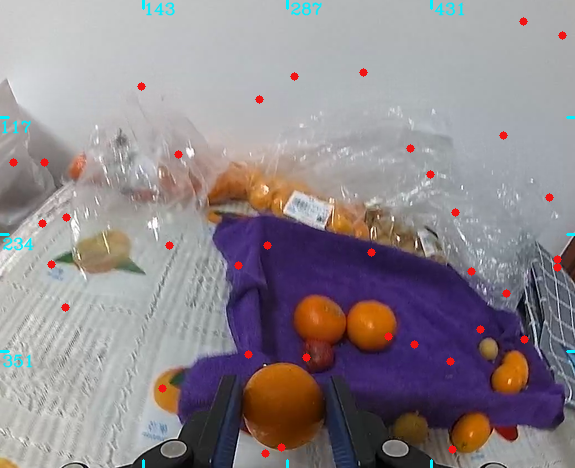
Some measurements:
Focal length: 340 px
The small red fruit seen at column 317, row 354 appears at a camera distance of 22.9 cm.
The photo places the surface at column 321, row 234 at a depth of 36.8 cm.
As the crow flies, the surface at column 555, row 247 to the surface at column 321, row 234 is 62.6 cm.
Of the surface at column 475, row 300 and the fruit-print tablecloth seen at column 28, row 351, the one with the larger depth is the surface at column 475, row 300.
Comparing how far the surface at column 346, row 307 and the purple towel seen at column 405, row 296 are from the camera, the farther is the purple towel seen at column 405, row 296.
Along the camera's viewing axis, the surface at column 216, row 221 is 38.4 cm out.
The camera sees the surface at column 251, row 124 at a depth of 48.2 cm.
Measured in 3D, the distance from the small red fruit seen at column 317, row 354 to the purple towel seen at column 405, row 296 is 17.5 cm.
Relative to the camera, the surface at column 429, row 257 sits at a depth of 44.1 cm.
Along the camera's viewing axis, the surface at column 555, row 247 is 60.8 cm out.
